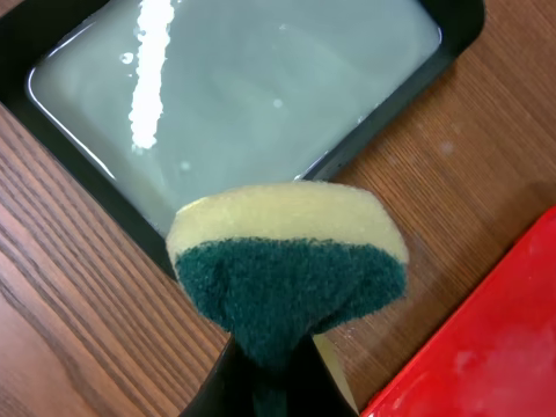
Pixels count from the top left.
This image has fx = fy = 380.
depth of the basin at pixel column 8, row 42
(Unit: mm)
Answer: approximately 207 millimetres
depth of the tray at pixel column 550, row 302
(Unit: mm)
Answer: approximately 301 millimetres
depth of the sponge at pixel column 290, row 261
(Unit: mm)
Answer: approximately 72 millimetres
depth of pixel column 526, row 161
(Unit: mm)
Answer: approximately 299 millimetres
depth of pixel column 178, row 319
(Unit: mm)
Answer: approximately 253 millimetres
depth of pixel column 80, row 383
(Unit: mm)
Answer: approximately 242 millimetres
